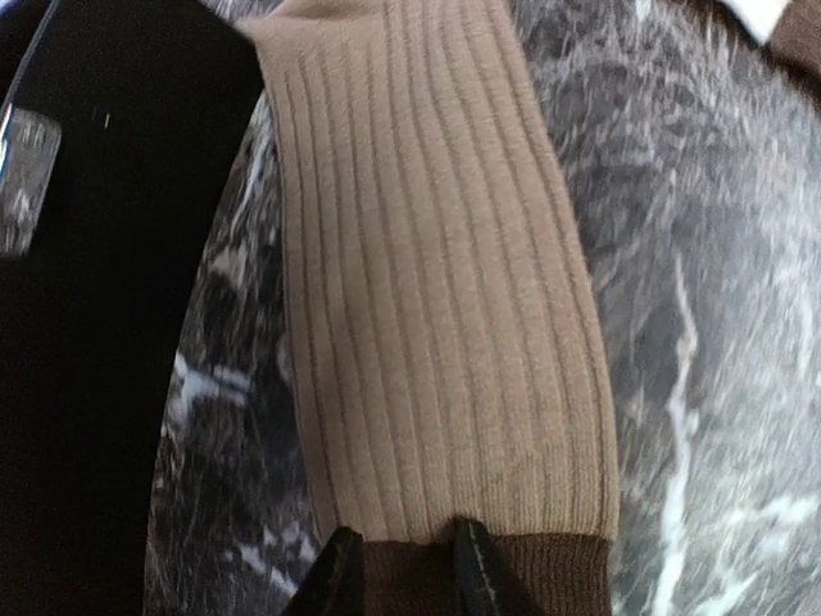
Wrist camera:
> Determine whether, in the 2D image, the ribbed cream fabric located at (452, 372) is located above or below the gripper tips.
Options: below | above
above
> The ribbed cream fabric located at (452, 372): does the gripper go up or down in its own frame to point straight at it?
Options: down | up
up
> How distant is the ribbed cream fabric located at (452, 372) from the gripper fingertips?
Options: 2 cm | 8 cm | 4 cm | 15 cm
4 cm
